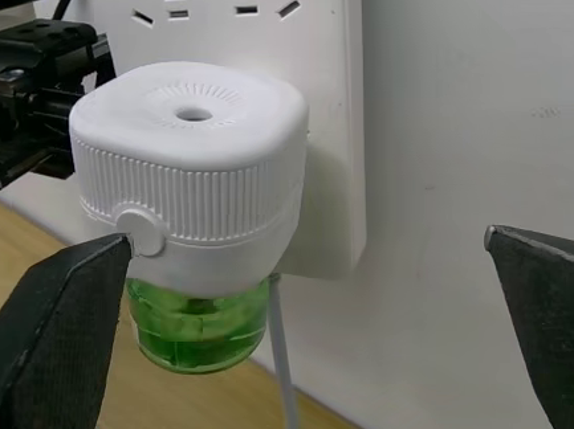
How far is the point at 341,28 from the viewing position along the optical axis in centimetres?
15.6

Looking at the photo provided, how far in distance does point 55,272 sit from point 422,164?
159mm

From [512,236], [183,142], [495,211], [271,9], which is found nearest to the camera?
[512,236]

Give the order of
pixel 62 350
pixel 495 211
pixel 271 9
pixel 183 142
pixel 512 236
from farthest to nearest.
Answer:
1. pixel 495 211
2. pixel 271 9
3. pixel 183 142
4. pixel 512 236
5. pixel 62 350

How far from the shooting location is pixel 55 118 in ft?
0.631

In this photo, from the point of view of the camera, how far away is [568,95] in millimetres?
166

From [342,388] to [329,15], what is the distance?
25.1 centimetres

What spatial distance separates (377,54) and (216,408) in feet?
0.864

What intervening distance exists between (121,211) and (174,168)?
20mm

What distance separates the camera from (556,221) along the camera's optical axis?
0.192 m

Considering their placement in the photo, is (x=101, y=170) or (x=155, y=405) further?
(x=155, y=405)

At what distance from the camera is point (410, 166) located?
20.9 centimetres

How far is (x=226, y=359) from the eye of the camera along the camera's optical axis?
0.172 metres

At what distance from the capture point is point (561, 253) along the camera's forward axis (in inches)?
3.24

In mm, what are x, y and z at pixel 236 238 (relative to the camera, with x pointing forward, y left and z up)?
(130, 13, -6)

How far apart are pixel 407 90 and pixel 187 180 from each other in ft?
0.347

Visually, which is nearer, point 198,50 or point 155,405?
point 198,50

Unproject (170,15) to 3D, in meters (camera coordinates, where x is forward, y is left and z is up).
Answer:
(0.176, 0.041, 0.070)

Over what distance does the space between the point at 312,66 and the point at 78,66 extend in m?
0.101

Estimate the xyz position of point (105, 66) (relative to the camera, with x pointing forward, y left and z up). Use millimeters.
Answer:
(217, 78, 64)

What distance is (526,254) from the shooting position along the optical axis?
3.59 inches

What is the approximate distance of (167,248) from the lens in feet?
0.422

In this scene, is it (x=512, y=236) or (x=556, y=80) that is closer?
(x=512, y=236)
